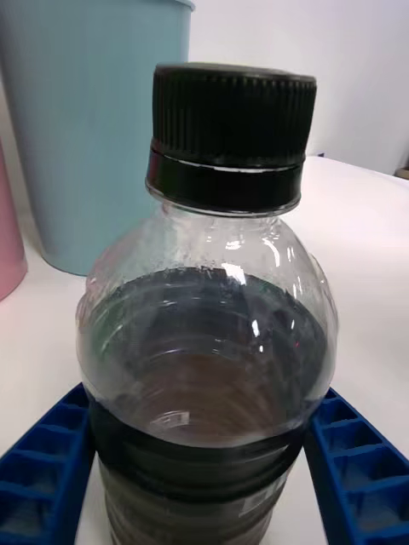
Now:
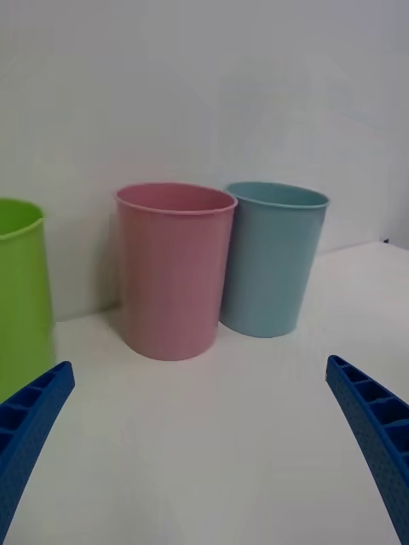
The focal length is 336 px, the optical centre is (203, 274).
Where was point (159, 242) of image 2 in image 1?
out of view
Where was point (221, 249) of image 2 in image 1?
out of view
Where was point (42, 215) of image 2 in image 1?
out of view
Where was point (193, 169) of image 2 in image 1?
out of view
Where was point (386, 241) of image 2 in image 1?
[321, 155]
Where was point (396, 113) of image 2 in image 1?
out of view
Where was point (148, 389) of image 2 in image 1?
out of view
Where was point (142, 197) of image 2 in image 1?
out of view
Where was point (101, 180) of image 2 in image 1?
out of view
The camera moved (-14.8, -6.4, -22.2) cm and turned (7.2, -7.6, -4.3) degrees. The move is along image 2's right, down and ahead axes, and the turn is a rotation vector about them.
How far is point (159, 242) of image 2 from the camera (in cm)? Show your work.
Match in image 1: out of view, so can't triangulate
Depth ≈ 39.8 cm
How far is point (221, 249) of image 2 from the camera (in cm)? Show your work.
Match in image 1: out of view, so can't triangulate
Depth ≈ 44.0 cm
